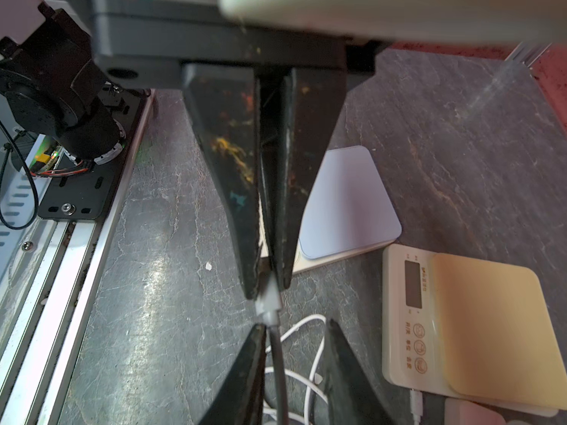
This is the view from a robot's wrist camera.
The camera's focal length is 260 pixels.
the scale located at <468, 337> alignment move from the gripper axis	right 180 millimetres, down 151 millimetres
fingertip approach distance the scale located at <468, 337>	111 millimetres
